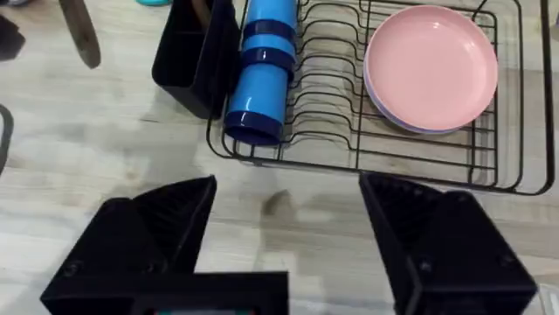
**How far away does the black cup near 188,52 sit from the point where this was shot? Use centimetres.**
The camera is 40.8 centimetres from the black cup near 188,52.

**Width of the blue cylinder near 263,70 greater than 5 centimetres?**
yes

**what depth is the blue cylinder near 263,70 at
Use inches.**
Around 15.8 inches.

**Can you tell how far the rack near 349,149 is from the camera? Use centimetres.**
46.7 centimetres.

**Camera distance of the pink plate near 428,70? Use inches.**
I'd say 17.7 inches.

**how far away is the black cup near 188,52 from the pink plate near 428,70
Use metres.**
I get 0.329 metres.

